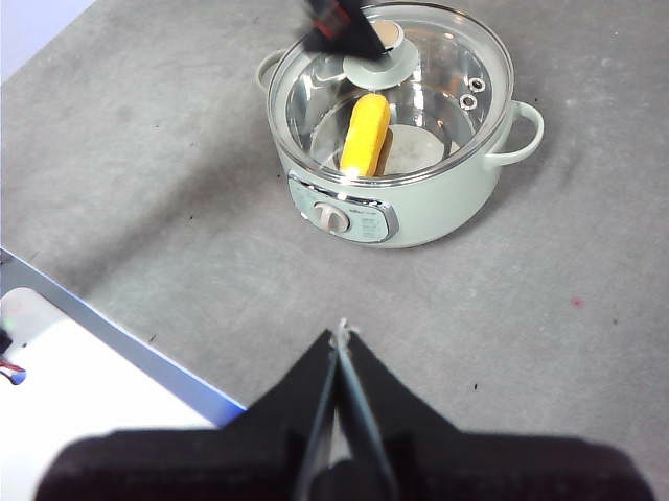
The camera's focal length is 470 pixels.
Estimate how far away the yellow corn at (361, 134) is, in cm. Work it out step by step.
Physical size: about 4.3 cm
Edges: (348, 131), (385, 140)
Apparent size = sqrt((385 - 348)^2 + (140 - 131)^2) = 38 px
Distance from the camera = focal length * physical size / apparent size = 470 * 4.3 / 38 = 53.2 cm
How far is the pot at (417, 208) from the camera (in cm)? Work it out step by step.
Physical size: about 23.1 cm
Edges: (277, 150), (514, 77)
Apparent size = sqrt((514 - 277)^2 + (150 - 77)^2) = 248 px
Distance from the camera = focal length * physical size / apparent size = 470 * 23.1 / 248 = 43.8 cm
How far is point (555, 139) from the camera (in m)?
0.56
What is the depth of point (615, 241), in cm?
49.2
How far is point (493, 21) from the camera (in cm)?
67.1
